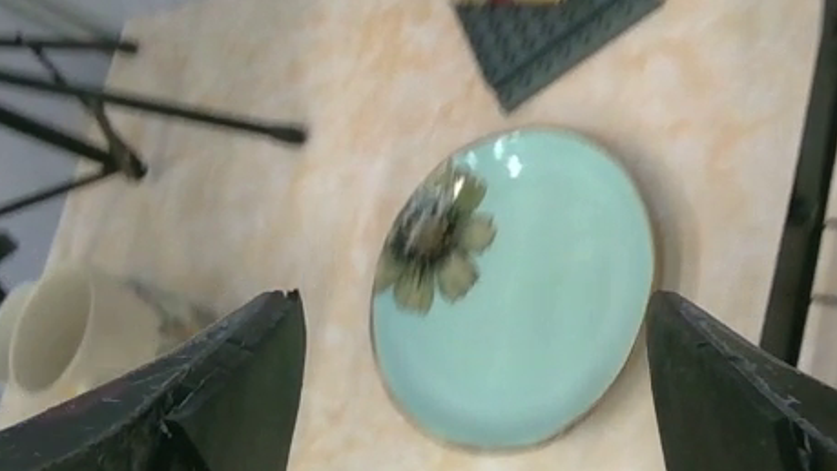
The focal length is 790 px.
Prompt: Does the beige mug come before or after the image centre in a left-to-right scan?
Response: before

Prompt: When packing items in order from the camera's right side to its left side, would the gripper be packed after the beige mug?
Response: no

